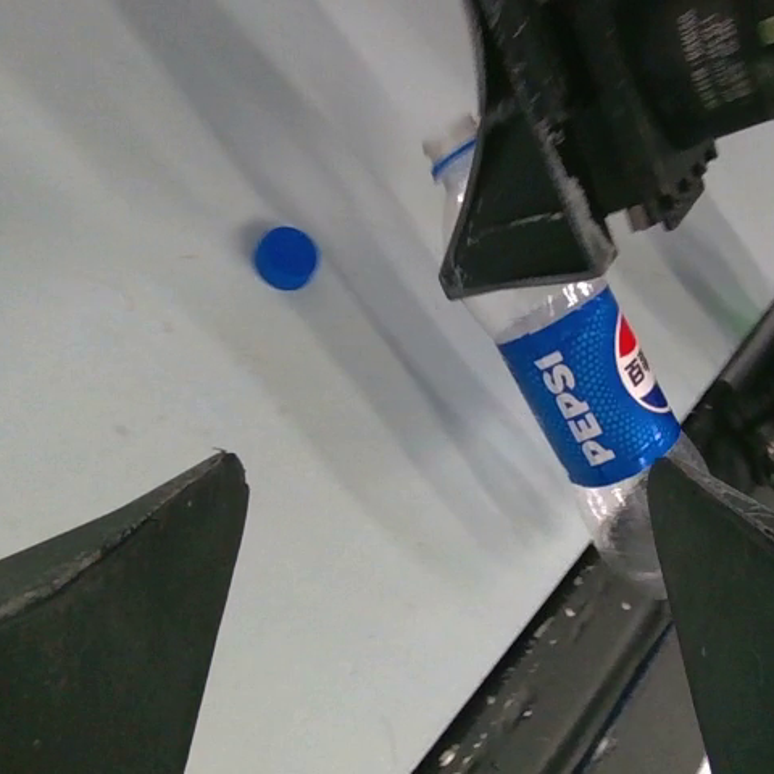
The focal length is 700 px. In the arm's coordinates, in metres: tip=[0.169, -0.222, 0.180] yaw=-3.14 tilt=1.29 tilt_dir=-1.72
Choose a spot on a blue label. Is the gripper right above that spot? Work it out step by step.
Blue label: at (578, 363)
Going straight down, the gripper lands at: (253, 562)
Error right in the picture ≈ 0.102 m
Error up in the picture ≈ 0.075 m
Picture right, in the arm's axes = (cos(yaw), sin(yaw)) = (cos(-3.14), sin(-3.14)) = (-1.000, -0.002)
Picture up, in the arm's axes = (-sin(yaw), cos(yaw)) = (0.002, -1.000)
Move = error right × picture right + error up × picture up = 0.102 × (-1.000, -0.002) + 0.075 × (0.002, -1.000) = (-0.102, -0.075) m
New position = tip + move = (0.169, -0.222) + (-0.102, -0.075) = (0.067, -0.297) m
Distance to move = √((-0.102)² + (-0.075)²) = 0.127 m
Lined up (within 0.02 m)? 0.127 ≥ 0.02, so no
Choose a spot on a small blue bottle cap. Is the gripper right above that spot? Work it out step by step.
Small blue bottle cap: at (284, 253)
Going straight down, the gripper lands at: (253, 562)
Error right in the picture ≈ -0.001 m
Error up in the picture ≈ 0.147 m
Picture right, in the arm's axes = (cos(yaw), sin(yaw)) = (cos(-3.14), sin(-3.14)) = (-1.000, -0.002)
Picture up, in the arm's axes = (-sin(yaw), cos(yaw)) = (0.002, -1.000)
Move = error right × picture right + error up × picture up = -0.001 × (-1.000, -0.002) + 0.147 × (0.002, -1.000) = (0.001, -0.147) m
New position = tip + move = (0.169, -0.222) + (0.001, -0.147) = (0.170, -0.369) m
Distance to move = √(0.001² + (-0.147)²) = 0.147 m
Lined up (within 0.02 m)? 0.147 ≥ 0.02, so no
